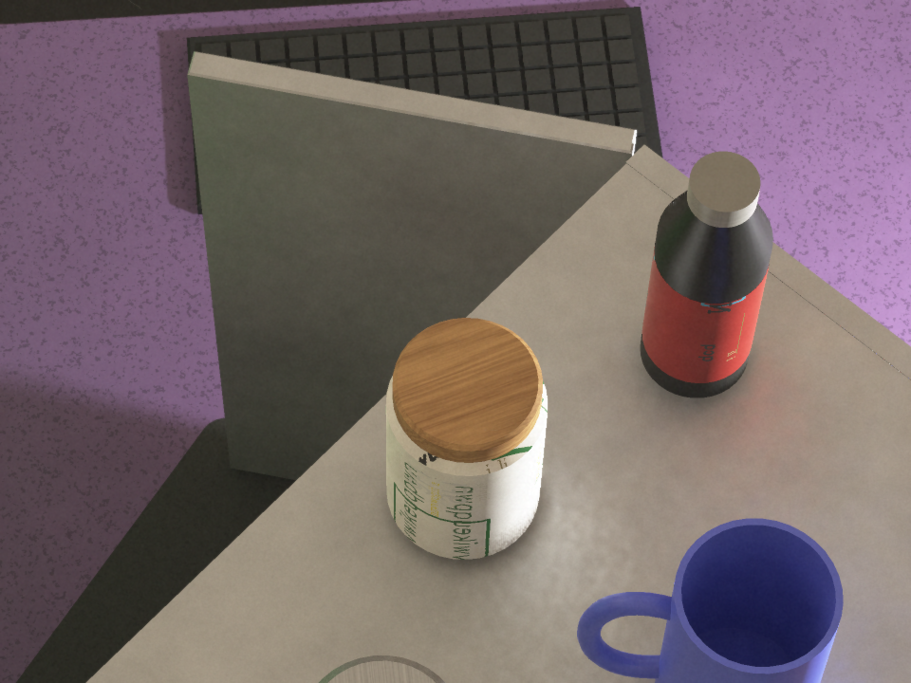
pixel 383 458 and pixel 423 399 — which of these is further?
pixel 383 458

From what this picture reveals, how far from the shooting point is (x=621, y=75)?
1993 millimetres

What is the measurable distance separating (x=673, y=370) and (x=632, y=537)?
3.11 inches

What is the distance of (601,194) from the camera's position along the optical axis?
1455 mm

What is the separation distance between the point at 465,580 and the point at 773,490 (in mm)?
147

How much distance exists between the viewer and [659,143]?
6.473 feet

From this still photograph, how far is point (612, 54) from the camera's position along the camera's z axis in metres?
2.001

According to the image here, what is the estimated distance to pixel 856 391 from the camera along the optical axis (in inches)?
55.39

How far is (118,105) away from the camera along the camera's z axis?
199.5 centimetres

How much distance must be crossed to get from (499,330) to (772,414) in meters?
0.171

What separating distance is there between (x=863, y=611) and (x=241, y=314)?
1.541ft

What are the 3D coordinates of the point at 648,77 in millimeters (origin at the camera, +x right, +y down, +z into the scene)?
(126, -173, 1997)

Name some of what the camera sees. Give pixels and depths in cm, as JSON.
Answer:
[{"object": "bottle", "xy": [707, 279], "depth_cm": 131.0}]

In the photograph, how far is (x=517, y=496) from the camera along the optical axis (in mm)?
1319

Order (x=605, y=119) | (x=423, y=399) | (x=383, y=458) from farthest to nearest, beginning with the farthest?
(x=605, y=119), (x=383, y=458), (x=423, y=399)

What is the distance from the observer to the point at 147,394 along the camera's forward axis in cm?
189.5

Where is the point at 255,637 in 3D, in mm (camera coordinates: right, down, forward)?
(-88, 131, 1344)

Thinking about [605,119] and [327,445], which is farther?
[605,119]
